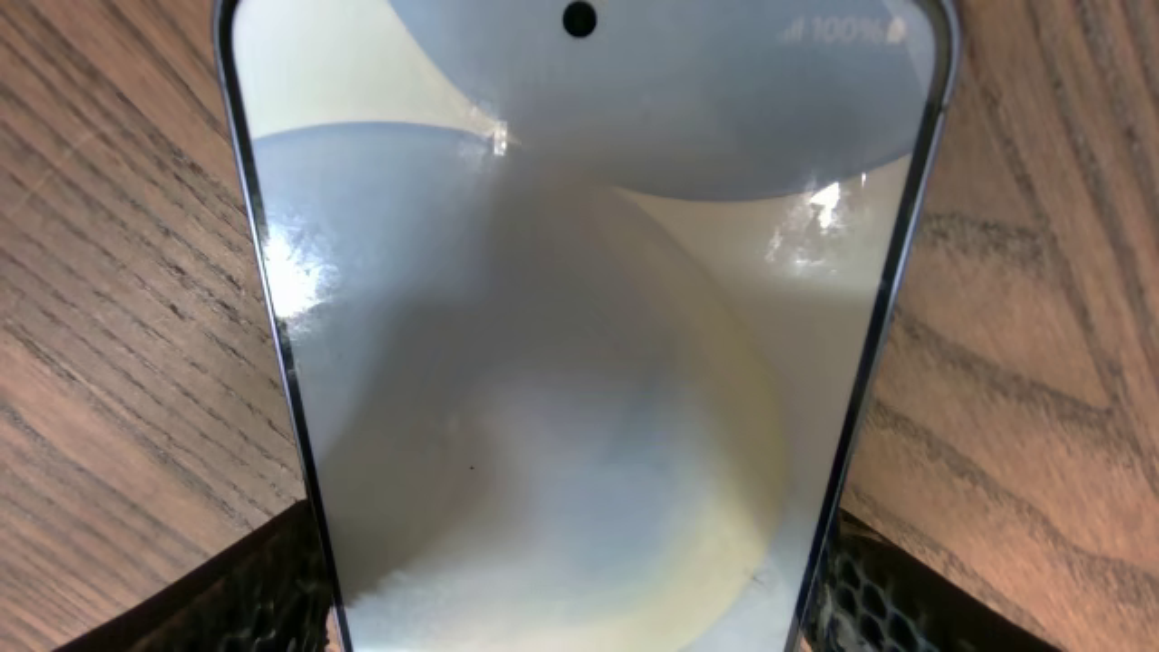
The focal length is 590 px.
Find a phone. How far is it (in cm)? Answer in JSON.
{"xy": [582, 191], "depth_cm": 6.5}
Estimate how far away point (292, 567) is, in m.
0.079
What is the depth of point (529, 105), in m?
0.061
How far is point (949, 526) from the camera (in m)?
0.095
